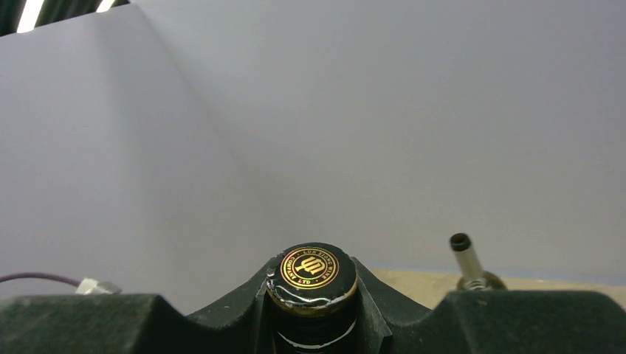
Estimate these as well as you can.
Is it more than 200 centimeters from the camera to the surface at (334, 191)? No
